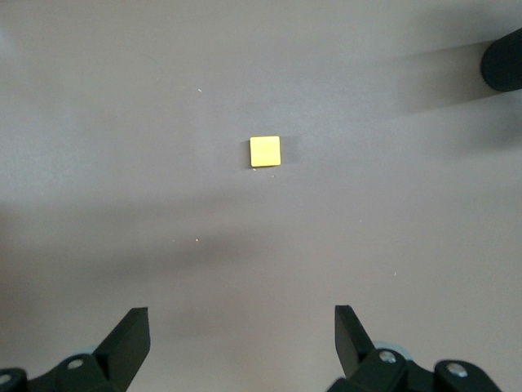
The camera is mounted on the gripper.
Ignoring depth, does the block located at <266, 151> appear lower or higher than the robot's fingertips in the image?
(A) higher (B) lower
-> A
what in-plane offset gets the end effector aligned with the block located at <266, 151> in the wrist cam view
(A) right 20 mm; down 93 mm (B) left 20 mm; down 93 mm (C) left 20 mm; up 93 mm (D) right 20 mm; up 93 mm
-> D
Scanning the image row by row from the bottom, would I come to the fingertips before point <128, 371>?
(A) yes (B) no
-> B
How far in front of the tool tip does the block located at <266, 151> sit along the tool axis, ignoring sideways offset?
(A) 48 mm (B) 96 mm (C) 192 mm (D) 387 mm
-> D
